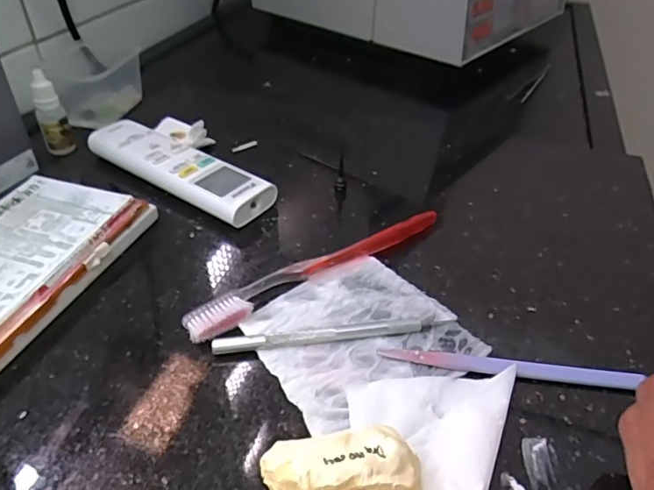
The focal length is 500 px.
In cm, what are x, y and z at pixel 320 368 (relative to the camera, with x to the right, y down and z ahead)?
(-0.4, 6.5, 26.5)

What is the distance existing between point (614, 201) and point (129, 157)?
1.258ft

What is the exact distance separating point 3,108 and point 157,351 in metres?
0.260

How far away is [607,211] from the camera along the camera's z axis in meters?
0.381

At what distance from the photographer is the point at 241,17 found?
32.00 inches

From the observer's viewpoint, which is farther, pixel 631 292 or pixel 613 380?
pixel 631 292

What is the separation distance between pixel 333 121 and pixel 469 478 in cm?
63.0

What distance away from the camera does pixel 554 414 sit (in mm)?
249

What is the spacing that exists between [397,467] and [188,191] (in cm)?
24.9

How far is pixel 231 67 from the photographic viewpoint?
0.875 meters

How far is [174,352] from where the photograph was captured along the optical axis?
273mm

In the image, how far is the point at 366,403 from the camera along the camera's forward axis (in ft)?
0.800

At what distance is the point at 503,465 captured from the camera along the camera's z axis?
8.97 inches

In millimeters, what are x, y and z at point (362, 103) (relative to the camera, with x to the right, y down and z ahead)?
(51, -202, 717)

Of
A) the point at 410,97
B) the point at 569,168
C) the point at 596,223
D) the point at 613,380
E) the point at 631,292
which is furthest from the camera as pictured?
the point at 410,97

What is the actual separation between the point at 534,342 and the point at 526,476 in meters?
0.081

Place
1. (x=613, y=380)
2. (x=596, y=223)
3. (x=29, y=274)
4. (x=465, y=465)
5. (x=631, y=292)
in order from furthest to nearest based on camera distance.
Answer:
1. (x=596, y=223)
2. (x=631, y=292)
3. (x=29, y=274)
4. (x=613, y=380)
5. (x=465, y=465)

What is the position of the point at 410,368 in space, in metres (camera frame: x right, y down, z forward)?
(0.044, 0.066, 0.267)

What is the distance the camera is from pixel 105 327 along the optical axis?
28.7cm

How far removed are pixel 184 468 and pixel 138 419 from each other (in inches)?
1.43

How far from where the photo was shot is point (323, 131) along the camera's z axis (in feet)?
2.615

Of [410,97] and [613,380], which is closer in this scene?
[613,380]

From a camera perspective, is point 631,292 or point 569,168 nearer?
point 631,292
